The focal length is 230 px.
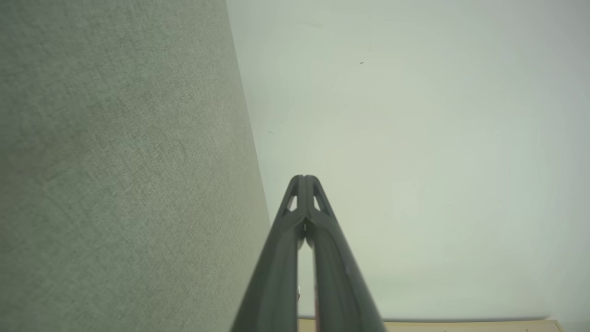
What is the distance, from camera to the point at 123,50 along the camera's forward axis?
14.3 centimetres

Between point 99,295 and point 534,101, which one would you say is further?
point 534,101

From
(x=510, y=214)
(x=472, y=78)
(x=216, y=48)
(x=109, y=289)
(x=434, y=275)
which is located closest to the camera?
(x=109, y=289)

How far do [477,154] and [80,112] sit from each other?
2.461ft

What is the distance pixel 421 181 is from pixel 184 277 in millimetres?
630

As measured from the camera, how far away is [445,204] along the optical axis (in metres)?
0.66

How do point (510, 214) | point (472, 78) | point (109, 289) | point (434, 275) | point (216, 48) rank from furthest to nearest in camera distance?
point (434, 275), point (510, 214), point (472, 78), point (216, 48), point (109, 289)

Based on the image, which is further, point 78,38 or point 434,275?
point 434,275

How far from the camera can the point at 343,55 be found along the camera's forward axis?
0.52 metres

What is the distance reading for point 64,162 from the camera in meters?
0.11

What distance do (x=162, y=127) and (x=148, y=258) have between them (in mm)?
104

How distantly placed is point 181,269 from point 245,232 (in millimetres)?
173

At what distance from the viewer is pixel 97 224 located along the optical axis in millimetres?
129

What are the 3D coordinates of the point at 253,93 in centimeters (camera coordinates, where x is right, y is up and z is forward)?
(-11.0, 21.3, 58.2)

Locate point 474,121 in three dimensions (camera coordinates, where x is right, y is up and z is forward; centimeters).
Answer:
(43.9, 13.0, 53.3)

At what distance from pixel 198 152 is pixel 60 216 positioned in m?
0.13

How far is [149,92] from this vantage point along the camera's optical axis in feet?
0.54

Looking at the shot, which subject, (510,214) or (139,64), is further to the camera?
(510,214)

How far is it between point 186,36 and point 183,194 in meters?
0.16

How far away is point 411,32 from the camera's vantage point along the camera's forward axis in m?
0.48

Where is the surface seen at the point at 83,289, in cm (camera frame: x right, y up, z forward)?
(-12.4, -6.7, 12.1)

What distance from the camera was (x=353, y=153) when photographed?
24.04 inches

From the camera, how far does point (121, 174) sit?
14.4cm
